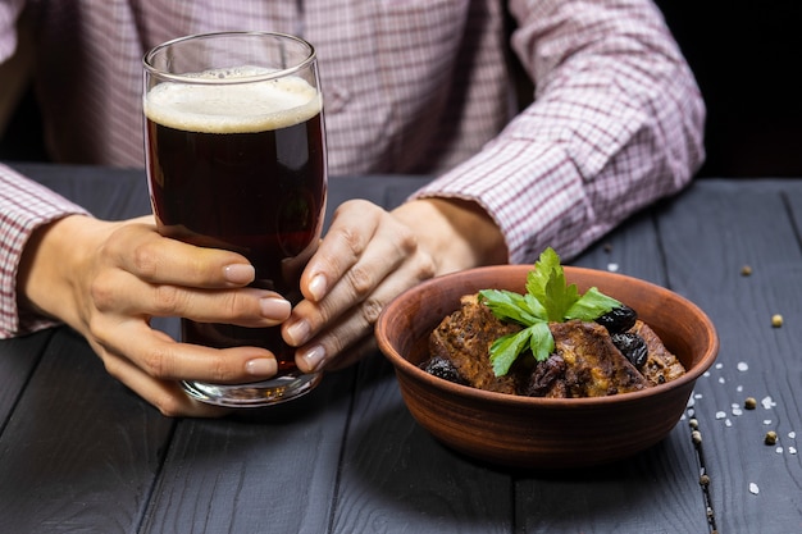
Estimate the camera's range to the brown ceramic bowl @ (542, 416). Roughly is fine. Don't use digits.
Twenty-seven inches.
